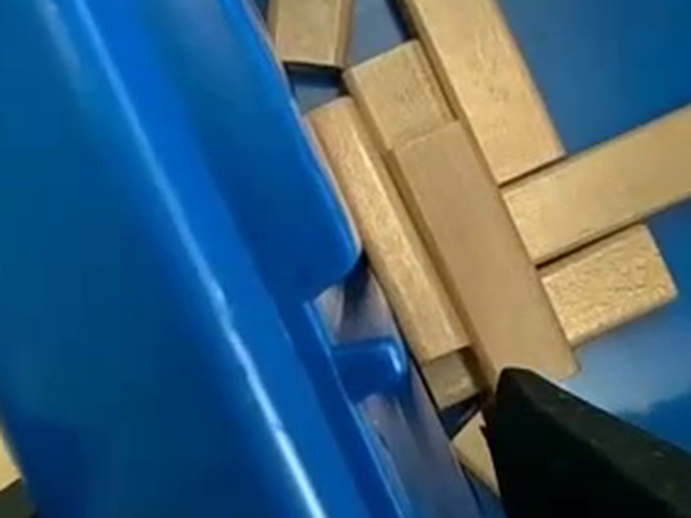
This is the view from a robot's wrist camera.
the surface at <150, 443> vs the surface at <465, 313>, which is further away the surface at <465, 313>
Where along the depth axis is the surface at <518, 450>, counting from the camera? around 9.8 centimetres
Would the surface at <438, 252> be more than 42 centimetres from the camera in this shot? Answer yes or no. no
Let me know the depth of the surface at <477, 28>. around 24.5 centimetres
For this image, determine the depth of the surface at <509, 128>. around 24.5 centimetres
